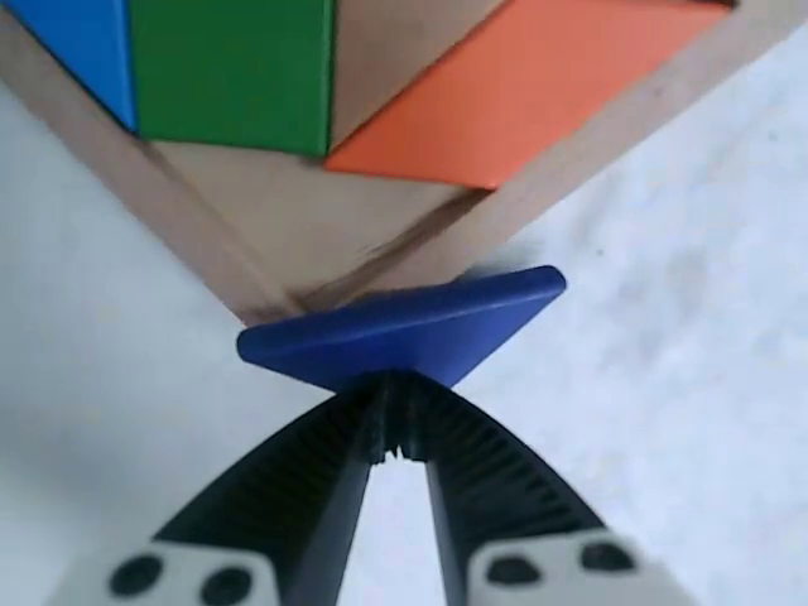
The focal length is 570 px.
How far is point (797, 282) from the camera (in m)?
0.134
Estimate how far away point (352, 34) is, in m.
0.111
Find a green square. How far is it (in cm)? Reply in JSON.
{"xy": [234, 65], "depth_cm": 10.7}
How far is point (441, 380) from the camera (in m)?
0.135
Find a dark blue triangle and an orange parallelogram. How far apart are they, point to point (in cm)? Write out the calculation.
Dark blue triangle: at (404, 326), depth: about 11.7 cm
Orange parallelogram: at (530, 82), depth: about 11.0 cm
Difference in the image plane: about 5.3 cm
Depth difference = 11.7 - 11.0 = 0.7 cm
Total distance = sqrt(difference in the image plane^2 + depth difference^2) = sqrt(5.3^2 + 0.7^2) = 5.3 cm
